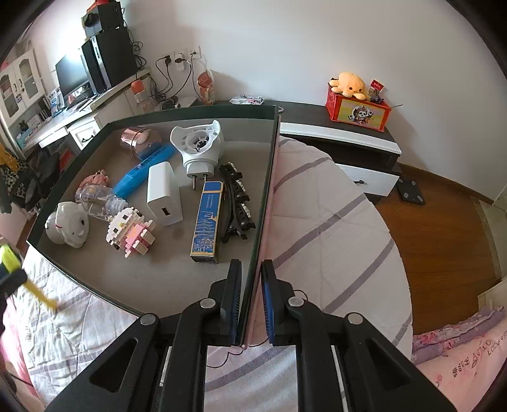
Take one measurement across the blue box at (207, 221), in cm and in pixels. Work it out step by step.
True size ≈ 1.9 cm
Edges: (196, 220), (218, 222)
Apparent size = sqrt((218 - 196)^2 + (222 - 220)^2) = 22 px
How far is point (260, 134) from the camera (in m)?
0.234
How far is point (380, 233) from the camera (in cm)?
16.4
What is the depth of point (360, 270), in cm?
14.4
